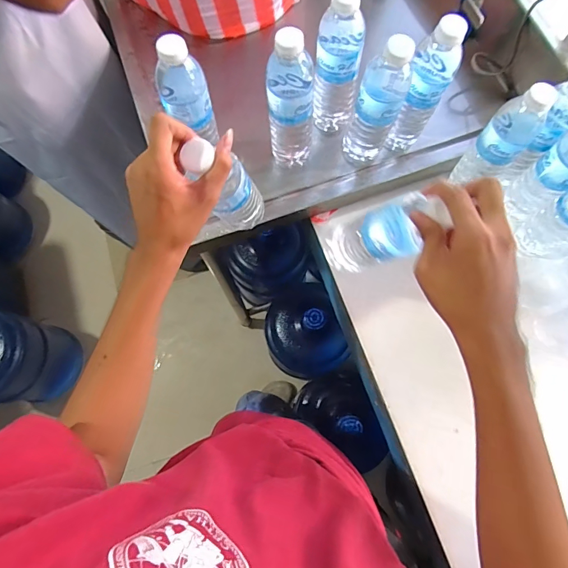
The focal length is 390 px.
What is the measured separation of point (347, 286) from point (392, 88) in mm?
272

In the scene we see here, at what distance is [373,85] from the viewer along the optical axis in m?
0.473

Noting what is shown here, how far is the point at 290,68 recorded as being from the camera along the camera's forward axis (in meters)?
0.454

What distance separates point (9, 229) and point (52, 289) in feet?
0.825

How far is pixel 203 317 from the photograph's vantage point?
1.405 m

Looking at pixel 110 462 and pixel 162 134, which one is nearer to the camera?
pixel 162 134

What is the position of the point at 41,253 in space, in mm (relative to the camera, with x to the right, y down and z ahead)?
(-905, -115, 1445)

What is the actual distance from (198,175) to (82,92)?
1.673 feet

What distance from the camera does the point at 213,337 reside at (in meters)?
1.401

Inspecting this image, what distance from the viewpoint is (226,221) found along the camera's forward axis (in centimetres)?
56.5

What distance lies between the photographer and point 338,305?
2.034ft

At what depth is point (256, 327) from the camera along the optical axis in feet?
4.542

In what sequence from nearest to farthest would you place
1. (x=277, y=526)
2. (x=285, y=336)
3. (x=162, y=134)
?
(x=277, y=526), (x=162, y=134), (x=285, y=336)

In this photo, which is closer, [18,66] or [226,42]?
[18,66]

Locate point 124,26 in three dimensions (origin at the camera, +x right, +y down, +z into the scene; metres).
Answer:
(-0.284, -0.458, 0.686)

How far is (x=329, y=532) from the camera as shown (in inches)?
12.05

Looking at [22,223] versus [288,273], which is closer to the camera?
[288,273]

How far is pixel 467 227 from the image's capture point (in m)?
0.295

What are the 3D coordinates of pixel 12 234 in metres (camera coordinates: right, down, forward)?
(-0.965, -0.175, 1.375)

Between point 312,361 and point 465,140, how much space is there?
644 mm

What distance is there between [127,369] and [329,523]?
0.752 feet

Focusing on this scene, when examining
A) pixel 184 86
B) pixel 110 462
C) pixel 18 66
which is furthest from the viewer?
pixel 18 66

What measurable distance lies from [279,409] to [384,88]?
592 millimetres
